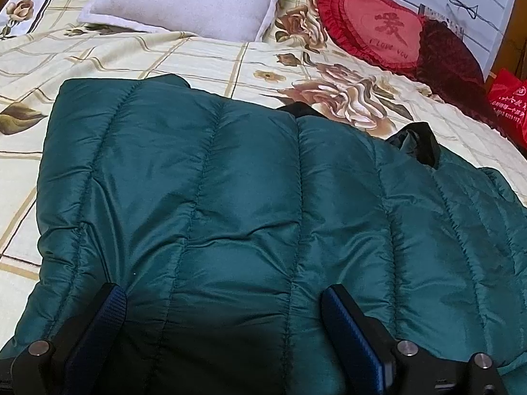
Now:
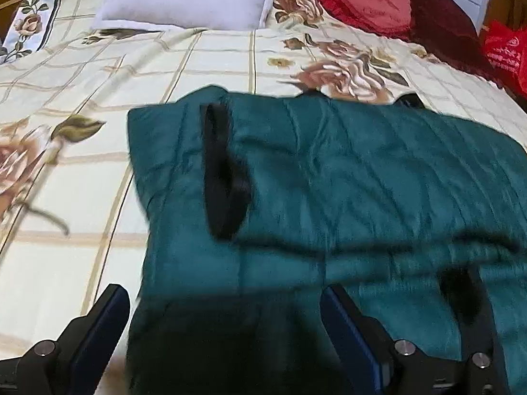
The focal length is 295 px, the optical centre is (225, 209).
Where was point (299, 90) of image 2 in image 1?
[282, 103]
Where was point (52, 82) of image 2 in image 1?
[17, 68]
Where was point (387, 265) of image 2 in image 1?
hidden
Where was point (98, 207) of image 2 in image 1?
out of view
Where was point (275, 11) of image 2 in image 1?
[276, 30]
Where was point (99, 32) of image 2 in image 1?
[85, 26]
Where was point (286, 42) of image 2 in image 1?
[280, 57]
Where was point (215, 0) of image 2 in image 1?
[211, 6]
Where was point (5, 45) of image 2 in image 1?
out of view
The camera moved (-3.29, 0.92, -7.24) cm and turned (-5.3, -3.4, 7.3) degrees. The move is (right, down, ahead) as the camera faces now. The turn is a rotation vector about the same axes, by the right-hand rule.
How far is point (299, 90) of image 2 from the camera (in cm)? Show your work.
In image 1: (282, 103)
Lens distortion: too large to triangulate
Depth ≈ 36.4 cm
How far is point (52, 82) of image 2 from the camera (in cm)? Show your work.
In image 1: (17, 68)
Lens distortion: too large to triangulate
Depth ≈ 39.7 cm
